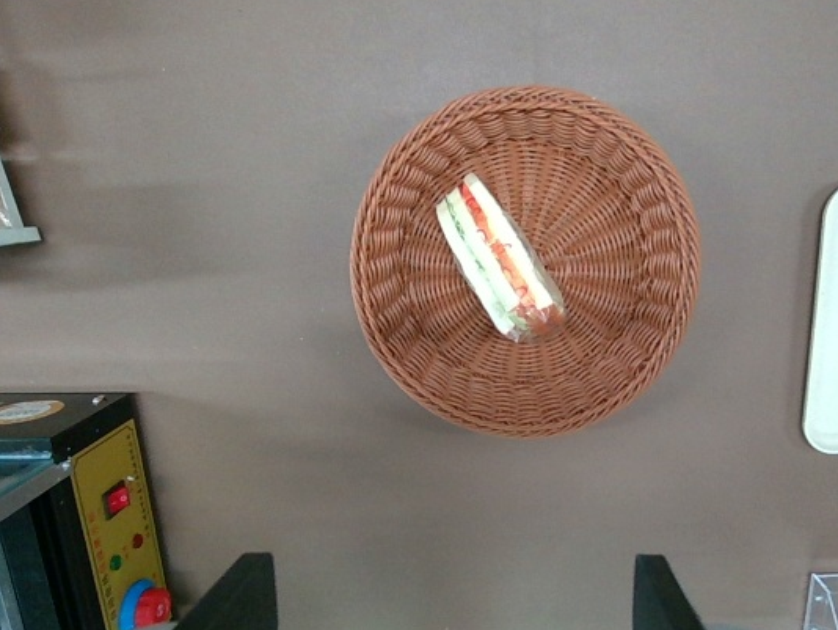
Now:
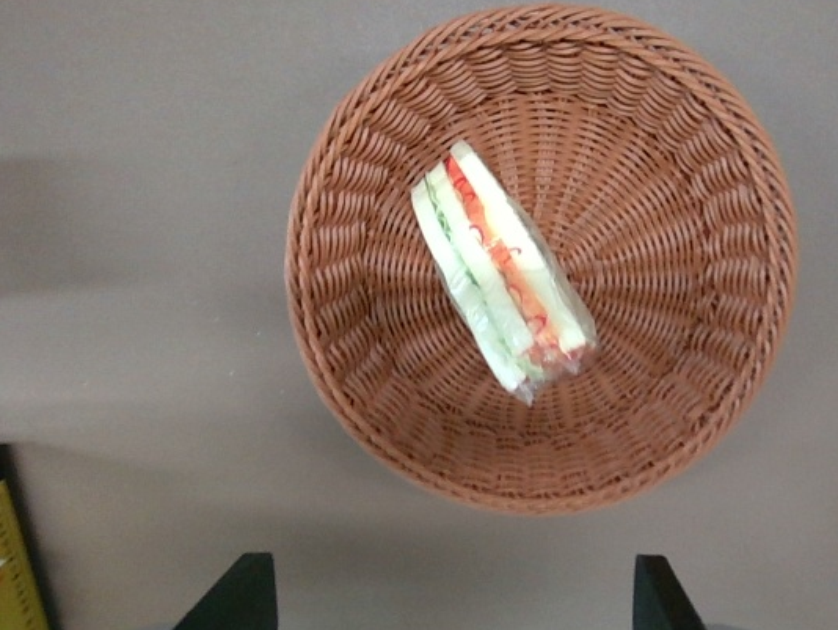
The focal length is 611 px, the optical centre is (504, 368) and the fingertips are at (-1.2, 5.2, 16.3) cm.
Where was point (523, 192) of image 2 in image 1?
[513, 208]
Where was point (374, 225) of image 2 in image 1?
[409, 231]
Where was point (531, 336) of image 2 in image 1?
[518, 299]
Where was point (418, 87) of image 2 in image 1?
[442, 138]
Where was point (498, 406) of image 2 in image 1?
[496, 361]
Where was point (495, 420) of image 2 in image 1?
[494, 372]
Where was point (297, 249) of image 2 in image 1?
[359, 245]
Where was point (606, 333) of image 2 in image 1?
[573, 308]
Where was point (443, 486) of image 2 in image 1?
[457, 415]
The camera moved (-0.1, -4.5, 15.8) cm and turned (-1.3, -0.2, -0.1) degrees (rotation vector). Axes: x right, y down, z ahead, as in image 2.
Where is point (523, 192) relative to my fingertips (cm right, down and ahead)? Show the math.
In image 1: (513, 208)
Lens distortion: small
Without the rotation = (513, 208) rotated by (1.3, 0.2, 0.1) degrees = (515, 193)
Disparity in x = 515 - 523 = -8 px, too small to triangulate
Estimated depth ≈ 37.2 cm
Right of the camera = (x - centre x) × depth / focal length = (523 - 504) × 37.2 / 611 = 1.2 cm
Down from the camera = (y - centre y) × depth / focal length = (192 - 368) × 37.2 / 611 = -10.7 cm
From the fingertips = (right, down, depth) - fingertips = (1.2, -10.7, 37.2) - (-1.2, 5.2, 16.3) = (2.4, -15.9, 20.9) cm
Between the fingers? no
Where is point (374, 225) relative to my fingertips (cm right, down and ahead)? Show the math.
In image 1: (409, 231)
Lens distortion: small
Without the rotation = (409, 231) rotated by (1.3, 0.2, 0.1) degrees = (411, 216)
Disparity in x = 411 - 374 = 37 px
Pixels from centre = 411 - 504 = -93 px
Depth = (focal length × move right - pixels from centre × move ahead) / disparity = (611 × (-0.1) - (-93) × 15.8) / 37 = (-61.1 - (-1469.4)) / 37 = 1408.3 / 37 = 38.1 cm
Right of the camera = (x - centre x) × depth / focal length = (374 - 504) × 38.1 / 611 = -8.1 cm
Down from the camera = (y - centre y) × depth / focal length = (225 - 368) × 38.1 / 611 = -8.9 cm
From the fingertips = (right, down, depth) - fingertips = (-8.1, -8.9, 38.1) - (-1.2, 5.2, 16.3) = (-6.9, -14.1, 21.8) cm
Between the fingers? no
